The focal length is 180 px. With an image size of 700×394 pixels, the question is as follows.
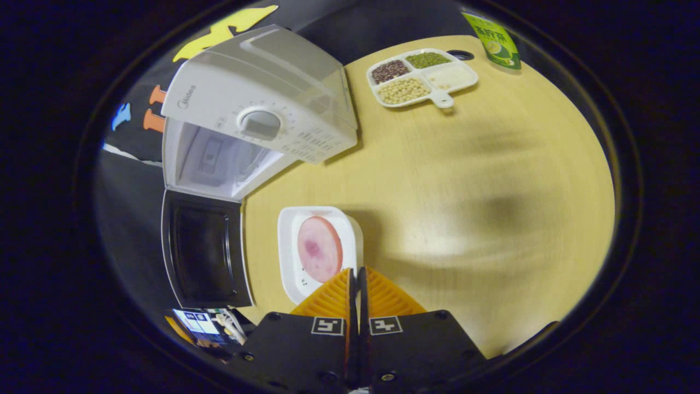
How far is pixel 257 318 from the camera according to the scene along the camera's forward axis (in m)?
0.36

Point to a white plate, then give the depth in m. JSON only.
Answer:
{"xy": [290, 241], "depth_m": 0.218}

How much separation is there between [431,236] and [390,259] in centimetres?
5.4

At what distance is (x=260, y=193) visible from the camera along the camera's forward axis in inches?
15.05

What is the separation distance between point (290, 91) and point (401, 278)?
24.0 cm

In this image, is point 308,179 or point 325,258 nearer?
point 325,258

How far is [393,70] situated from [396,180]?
0.21 m

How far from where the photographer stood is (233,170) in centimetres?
41.2

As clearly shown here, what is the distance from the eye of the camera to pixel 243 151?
15.17 inches

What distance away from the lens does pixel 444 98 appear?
5.90 inches

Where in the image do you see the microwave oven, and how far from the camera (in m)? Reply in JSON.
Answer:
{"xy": [262, 109], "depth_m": 0.120}

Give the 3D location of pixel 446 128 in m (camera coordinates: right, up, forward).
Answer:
(0.106, 0.092, 0.164)

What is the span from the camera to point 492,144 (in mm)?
131

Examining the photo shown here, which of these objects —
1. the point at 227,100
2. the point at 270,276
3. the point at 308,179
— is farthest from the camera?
the point at 270,276

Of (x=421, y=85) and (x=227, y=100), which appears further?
(x=421, y=85)

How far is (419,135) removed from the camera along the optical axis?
0.18 meters

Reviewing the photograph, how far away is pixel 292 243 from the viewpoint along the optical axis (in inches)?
8.56

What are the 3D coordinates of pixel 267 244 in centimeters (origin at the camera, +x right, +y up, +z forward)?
(-18.4, -11.0, 33.6)

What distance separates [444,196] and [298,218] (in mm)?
173
